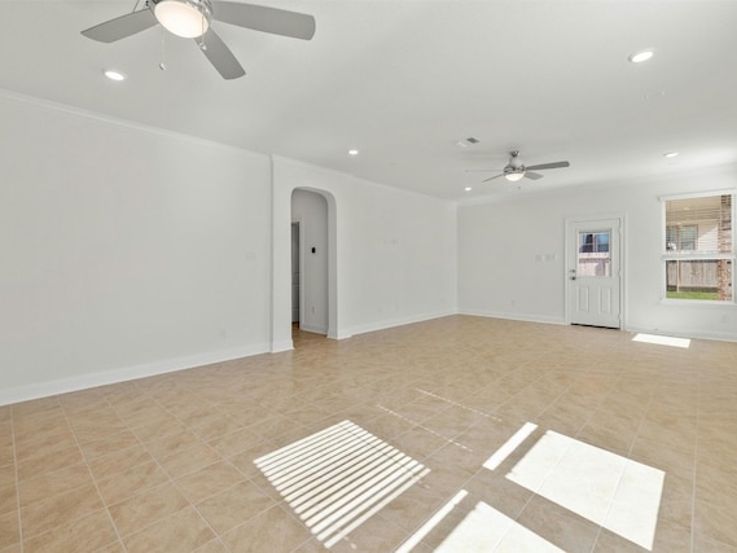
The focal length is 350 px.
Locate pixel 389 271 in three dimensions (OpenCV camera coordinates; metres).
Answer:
(0.42, -0.11, 7.18)

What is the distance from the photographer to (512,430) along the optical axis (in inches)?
108

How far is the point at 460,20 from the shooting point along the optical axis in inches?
90.8

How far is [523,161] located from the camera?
212 inches

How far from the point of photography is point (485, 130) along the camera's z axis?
13.7 ft

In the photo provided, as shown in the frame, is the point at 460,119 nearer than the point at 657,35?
No

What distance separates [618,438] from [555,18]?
2967mm

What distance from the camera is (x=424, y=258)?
8.08m

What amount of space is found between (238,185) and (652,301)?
289 inches

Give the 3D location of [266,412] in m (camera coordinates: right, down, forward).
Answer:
(-0.90, 1.20, 3.11)

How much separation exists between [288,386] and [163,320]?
182cm

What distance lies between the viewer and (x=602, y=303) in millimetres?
6958

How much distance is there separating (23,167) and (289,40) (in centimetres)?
296

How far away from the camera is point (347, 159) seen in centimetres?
536

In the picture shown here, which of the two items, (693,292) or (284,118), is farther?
(693,292)

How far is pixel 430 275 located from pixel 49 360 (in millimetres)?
6681

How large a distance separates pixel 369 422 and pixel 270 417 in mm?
857

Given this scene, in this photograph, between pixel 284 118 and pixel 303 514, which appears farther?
pixel 284 118

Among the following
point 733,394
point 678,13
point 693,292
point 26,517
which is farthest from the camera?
point 693,292

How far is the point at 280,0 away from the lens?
216 cm

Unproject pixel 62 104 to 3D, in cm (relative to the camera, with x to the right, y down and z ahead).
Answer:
(-307, -173, 354)

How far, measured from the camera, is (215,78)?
10.0 feet

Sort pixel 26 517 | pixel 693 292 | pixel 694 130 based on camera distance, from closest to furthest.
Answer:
pixel 26 517 < pixel 694 130 < pixel 693 292
